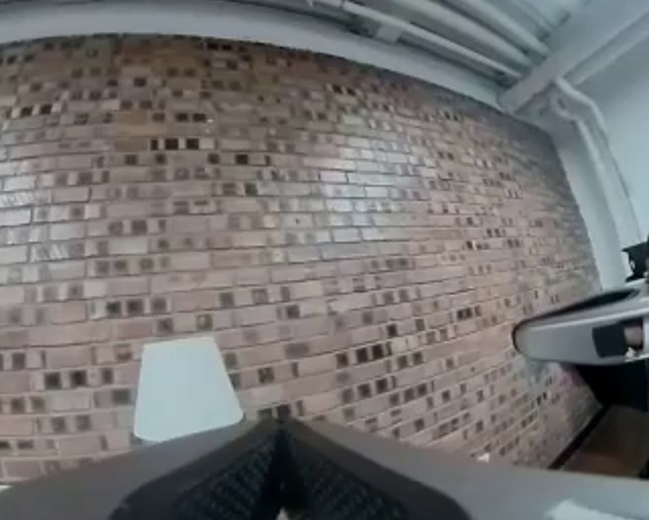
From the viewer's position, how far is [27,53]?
0.732m

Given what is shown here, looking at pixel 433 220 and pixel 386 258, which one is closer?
pixel 386 258

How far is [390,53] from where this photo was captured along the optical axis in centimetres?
162.2

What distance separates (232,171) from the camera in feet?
3.203

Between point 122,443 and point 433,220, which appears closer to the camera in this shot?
point 122,443

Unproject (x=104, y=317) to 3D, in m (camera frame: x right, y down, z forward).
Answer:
(-0.590, 0.157, 0.688)

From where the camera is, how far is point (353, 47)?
148.9 centimetres

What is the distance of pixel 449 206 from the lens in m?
1.421

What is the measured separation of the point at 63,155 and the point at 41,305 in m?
0.483

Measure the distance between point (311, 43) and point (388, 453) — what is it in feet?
5.608

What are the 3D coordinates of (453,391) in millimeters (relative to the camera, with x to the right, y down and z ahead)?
(527, 518, 1149)

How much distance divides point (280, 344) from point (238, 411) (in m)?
0.353

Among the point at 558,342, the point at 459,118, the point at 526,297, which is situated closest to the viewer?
the point at 558,342

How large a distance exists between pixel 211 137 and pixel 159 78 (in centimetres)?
34.2

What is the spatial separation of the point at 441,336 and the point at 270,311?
2.317ft

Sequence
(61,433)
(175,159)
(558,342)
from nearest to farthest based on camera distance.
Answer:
(558,342), (61,433), (175,159)

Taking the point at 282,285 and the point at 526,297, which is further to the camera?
the point at 526,297

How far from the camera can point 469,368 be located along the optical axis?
1.219m

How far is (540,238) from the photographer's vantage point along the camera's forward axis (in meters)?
1.789

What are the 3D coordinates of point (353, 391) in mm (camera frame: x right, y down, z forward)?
(104, 428, 961)

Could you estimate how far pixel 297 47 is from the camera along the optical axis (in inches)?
51.21

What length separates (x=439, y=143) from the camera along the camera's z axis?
5.049 ft

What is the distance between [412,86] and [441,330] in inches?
52.11
